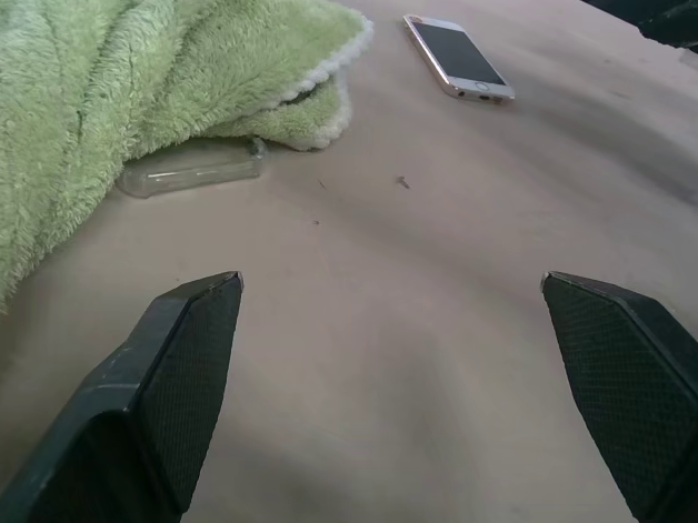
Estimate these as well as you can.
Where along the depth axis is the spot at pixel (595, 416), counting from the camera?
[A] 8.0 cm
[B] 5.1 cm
A
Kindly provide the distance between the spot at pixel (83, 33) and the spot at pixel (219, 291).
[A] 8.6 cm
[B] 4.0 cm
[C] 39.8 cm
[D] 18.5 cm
A
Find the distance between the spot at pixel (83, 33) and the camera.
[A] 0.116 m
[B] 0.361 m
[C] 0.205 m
A
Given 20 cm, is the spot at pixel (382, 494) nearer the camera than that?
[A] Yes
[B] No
A
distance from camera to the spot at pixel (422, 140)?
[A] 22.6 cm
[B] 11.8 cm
A
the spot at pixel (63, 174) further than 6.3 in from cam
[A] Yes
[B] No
B
